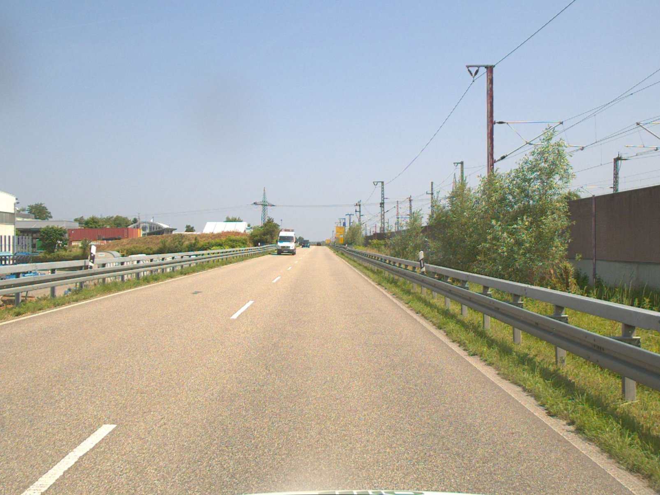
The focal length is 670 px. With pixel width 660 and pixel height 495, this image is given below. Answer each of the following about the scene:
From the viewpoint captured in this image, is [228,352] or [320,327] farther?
[320,327]

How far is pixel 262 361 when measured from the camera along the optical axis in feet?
27.8

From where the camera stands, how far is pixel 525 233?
19305 millimetres

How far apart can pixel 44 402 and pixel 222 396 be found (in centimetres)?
164

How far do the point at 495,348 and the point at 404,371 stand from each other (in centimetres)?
189

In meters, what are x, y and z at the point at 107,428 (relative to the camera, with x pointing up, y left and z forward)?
(-1.38, 1.79, 5.36)

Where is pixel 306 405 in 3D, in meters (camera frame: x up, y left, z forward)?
(-1.40, 0.22, 6.22)

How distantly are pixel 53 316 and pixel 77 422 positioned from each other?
26.4 feet

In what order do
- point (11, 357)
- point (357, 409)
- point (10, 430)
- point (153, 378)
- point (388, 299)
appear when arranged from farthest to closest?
point (388, 299), point (11, 357), point (153, 378), point (357, 409), point (10, 430)

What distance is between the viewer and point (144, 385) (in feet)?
22.6

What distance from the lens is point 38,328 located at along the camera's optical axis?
11206 mm

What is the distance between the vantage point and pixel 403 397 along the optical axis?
6.63 metres

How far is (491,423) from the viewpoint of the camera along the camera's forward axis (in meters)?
5.69

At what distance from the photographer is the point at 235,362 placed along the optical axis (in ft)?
27.5

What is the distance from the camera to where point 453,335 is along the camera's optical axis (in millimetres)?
10859

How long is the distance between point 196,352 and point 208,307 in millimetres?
6230

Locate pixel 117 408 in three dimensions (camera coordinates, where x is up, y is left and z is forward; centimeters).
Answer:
(-138, 190, 599)

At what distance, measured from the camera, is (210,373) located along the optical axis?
7628 mm

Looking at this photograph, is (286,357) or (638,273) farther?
(638,273)

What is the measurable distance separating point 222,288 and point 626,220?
43.6ft

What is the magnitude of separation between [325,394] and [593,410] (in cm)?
251

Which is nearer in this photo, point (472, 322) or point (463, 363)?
point (463, 363)

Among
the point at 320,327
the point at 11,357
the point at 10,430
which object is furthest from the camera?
the point at 320,327
